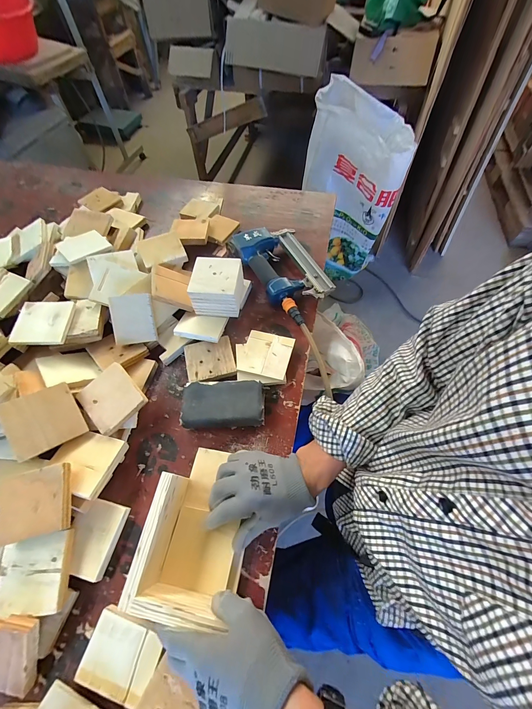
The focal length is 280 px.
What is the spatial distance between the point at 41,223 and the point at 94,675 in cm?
80.7

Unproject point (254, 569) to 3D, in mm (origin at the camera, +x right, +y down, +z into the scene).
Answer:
(-16, 299, 388)

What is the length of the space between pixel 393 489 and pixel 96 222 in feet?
2.553

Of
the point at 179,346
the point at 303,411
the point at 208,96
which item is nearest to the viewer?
the point at 179,346

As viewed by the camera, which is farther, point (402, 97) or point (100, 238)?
point (402, 97)

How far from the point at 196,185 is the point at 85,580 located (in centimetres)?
90.3

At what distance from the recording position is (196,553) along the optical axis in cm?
38.4

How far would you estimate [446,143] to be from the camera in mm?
1076

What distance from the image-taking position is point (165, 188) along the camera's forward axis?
0.806 m

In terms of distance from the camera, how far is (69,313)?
519 mm

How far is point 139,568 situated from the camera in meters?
0.322

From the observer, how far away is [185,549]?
0.387 meters

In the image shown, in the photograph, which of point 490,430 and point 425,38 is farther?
point 425,38

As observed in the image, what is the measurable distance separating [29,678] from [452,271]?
198.1cm

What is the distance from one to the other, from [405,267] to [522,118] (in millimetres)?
1254

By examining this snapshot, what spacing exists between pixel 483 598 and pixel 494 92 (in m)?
1.465

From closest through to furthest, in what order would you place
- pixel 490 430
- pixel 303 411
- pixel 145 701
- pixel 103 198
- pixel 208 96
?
1. pixel 490 430
2. pixel 145 701
3. pixel 303 411
4. pixel 103 198
5. pixel 208 96

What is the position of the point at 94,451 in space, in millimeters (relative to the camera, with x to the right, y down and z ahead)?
(-265, 149, 431)

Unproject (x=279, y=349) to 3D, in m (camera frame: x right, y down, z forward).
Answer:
(0.027, -0.009, 0.532)

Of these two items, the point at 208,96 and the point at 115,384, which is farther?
the point at 208,96

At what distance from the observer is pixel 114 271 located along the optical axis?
559 mm

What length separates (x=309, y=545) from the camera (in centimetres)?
54.9

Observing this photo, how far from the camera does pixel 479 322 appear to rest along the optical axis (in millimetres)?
289
